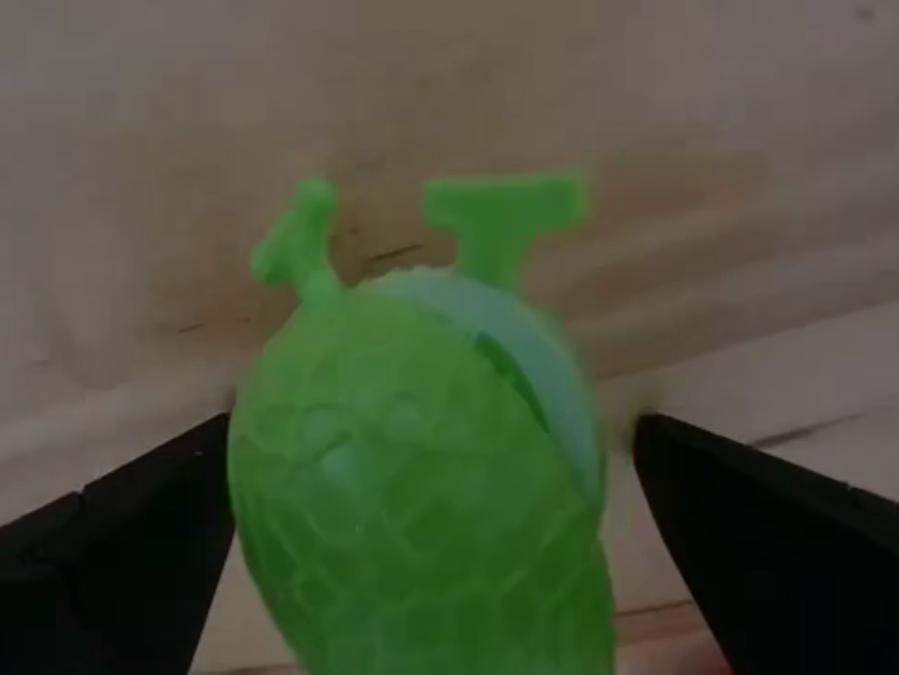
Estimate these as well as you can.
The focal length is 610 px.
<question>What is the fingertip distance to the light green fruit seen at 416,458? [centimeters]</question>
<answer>Approximately 4.2 centimeters.</answer>
